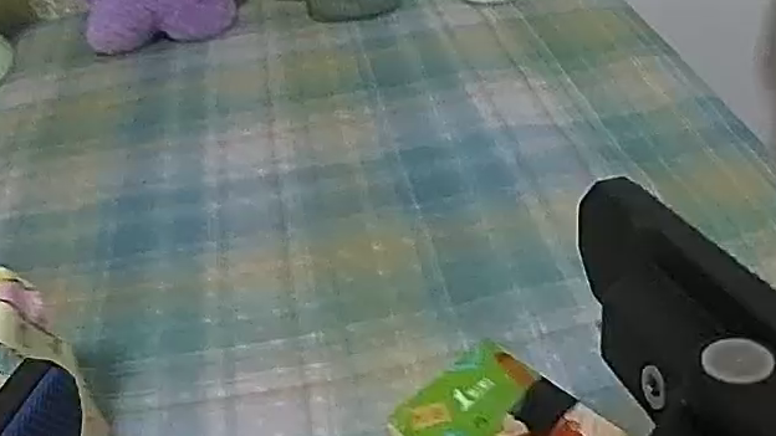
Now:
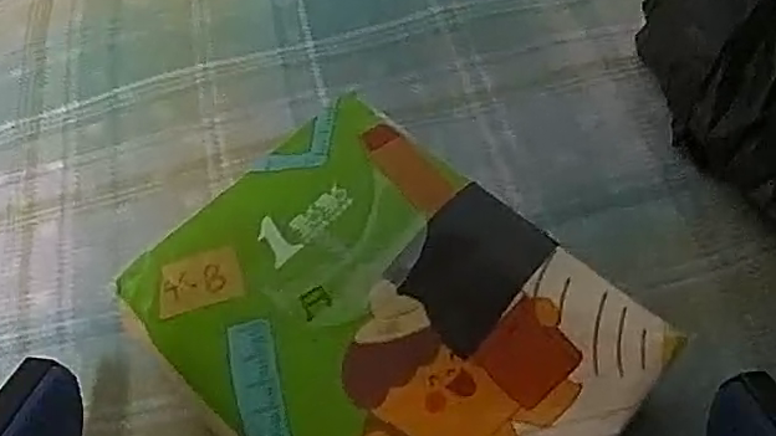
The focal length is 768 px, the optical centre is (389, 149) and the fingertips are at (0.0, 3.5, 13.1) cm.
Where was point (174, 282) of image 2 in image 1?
[419, 415]
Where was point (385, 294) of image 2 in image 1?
[509, 419]
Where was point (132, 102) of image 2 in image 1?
[357, 334]
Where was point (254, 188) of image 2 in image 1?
[448, 378]
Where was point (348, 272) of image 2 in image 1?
[494, 411]
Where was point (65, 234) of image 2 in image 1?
[329, 400]
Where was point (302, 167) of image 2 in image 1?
[469, 369]
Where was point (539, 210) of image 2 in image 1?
[571, 391]
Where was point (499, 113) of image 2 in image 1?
[550, 346]
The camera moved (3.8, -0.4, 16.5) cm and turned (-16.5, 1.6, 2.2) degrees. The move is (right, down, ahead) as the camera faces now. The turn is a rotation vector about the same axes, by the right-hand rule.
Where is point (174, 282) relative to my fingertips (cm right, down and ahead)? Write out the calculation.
Same point in image 1: (419, 415)
Lens distortion: small
With the camera's turn undone = (419, 415) rotated by (16.5, -1.6, -2.2) degrees = (402, 183)
Disparity in x = 402 - 174 = 228 px
Pixels from centre = 402 - 389 = 13 px
Depth = (focal length × move right - pixels from centre × move ahead) / disparity = (768 × 3.8 - 13 × 16.5) / 228 = (2918.4 - 214.5) / 228 = 2703.9 / 228 = 11.9 cm
Right of the camera ≈ -3.5 cm
Down from the camera ≈ 2.1 cm
From the fingertips = (right, down, depth) - fingertips = (-3.5, 2.1, 11.9) - (0.0, 3.5, 13.1) = (-3.5, -1.4, -1.2) cm
Would closing now pinch that exact spot? maybe
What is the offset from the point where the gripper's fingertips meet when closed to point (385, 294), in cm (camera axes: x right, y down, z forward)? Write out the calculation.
Same point in image 1: (509, 419)
Lens distortion: too large to triangulate
Estimated depth ≈ 10.8 cm
Right of the camera = (x - centre x) × depth / focal length = (385 - 389) × 10.8 / 768 = -0.1 cm
Down from the camera = (y - centre y) × depth / focal length = (294 - 149) × 10.8 / 768 = 2.0 cm
From the fingertips = (right, down, depth) - fingertips = (-0.1, 2.0, 10.8) - (0.0, 3.5, 13.1) = (-0.1, -1.5, -2.3) cm
Would closing now pinch that exact spot? no
